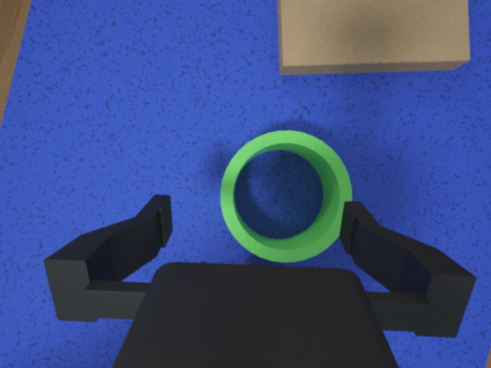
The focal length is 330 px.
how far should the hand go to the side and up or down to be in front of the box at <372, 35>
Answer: right by 0.09 meters, up by 0.09 meters
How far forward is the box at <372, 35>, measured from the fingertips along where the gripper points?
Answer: approximately 0.13 meters
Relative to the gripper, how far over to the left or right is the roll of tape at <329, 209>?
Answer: right by 0.06 meters
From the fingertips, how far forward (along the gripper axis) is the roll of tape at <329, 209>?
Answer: approximately 0.08 meters
